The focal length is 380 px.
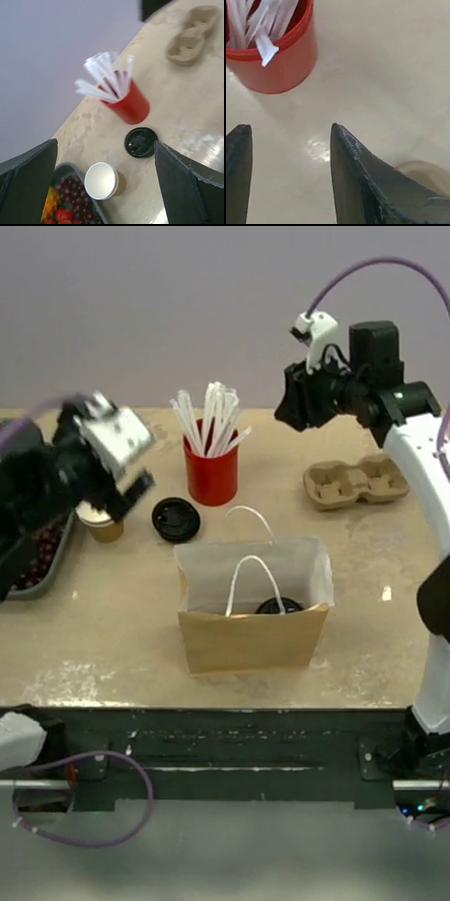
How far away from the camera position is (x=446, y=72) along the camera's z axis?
44.6 centimetres

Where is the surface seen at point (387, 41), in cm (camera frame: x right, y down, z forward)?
(5.7, -8.3, 45.0)

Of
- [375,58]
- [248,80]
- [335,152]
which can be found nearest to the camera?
[335,152]

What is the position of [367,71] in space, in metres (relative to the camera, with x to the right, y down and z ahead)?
(0.034, -0.047, 0.443)

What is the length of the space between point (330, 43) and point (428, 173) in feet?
0.601

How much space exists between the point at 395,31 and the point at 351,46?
0.055m

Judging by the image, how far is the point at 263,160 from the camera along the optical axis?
16.65 inches

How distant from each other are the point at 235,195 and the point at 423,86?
0.364m

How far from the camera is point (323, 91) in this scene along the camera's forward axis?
43.7 cm

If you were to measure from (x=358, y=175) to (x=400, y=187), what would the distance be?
0.45 inches

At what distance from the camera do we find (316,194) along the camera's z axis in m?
0.420

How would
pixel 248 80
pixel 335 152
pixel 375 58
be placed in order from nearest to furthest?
pixel 335 152 < pixel 248 80 < pixel 375 58

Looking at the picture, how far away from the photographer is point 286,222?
414 millimetres

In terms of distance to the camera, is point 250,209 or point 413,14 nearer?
point 250,209

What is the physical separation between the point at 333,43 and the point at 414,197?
37.9 centimetres

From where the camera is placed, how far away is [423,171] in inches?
14.58

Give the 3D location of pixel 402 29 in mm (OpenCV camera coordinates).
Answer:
(75, -98, 453)

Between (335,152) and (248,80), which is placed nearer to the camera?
(335,152)

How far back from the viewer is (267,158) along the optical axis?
42.3 cm

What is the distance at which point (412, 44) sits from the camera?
450 millimetres

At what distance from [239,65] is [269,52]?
0.220ft

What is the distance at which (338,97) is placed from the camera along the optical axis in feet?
1.434
